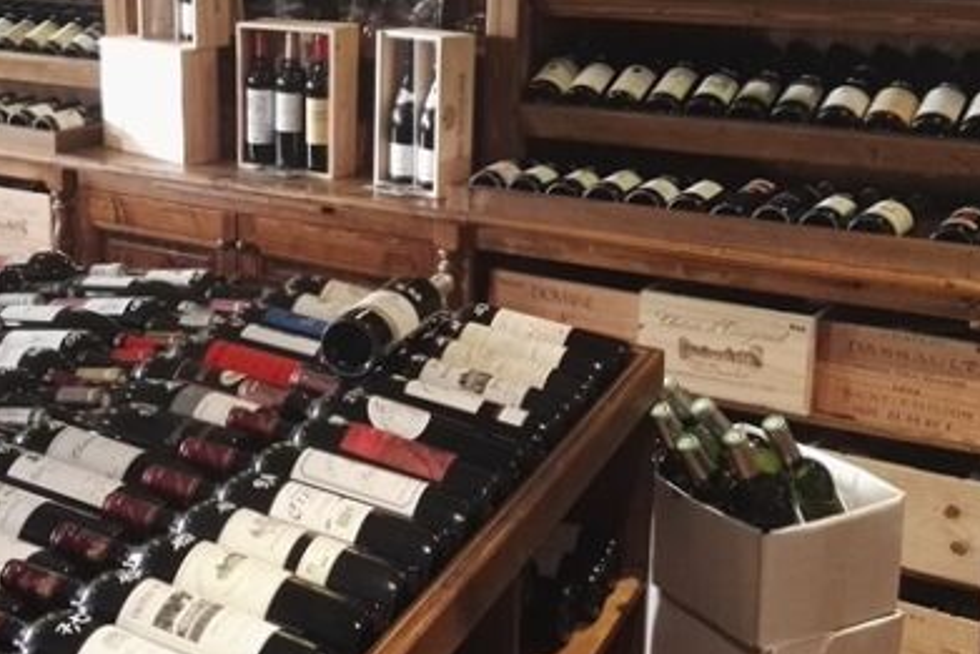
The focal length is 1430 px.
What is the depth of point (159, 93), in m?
3.50
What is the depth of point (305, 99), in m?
3.33
